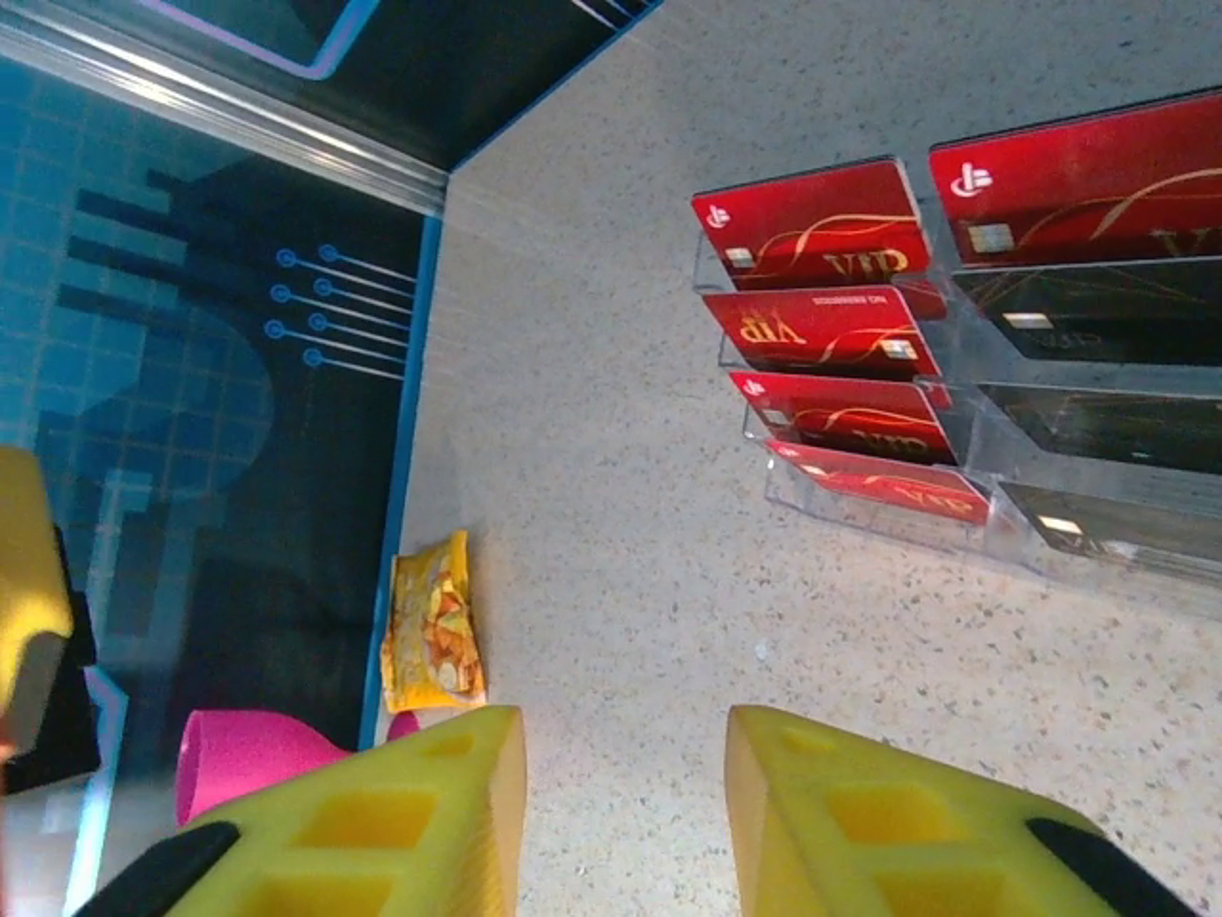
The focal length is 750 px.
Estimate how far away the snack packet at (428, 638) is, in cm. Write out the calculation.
Physical span ≈ 12.0 cm
Opposite edges: (418, 555), (436, 705)
Apparent span = √((436 - 418)² + (705 - 555)²) = 151 px
Depth = focal length × physical span / apparent span = 750 × 12.0 / 151 = 59.6 cm
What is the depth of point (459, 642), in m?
0.56
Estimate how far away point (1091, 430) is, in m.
0.21
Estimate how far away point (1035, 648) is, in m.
0.26
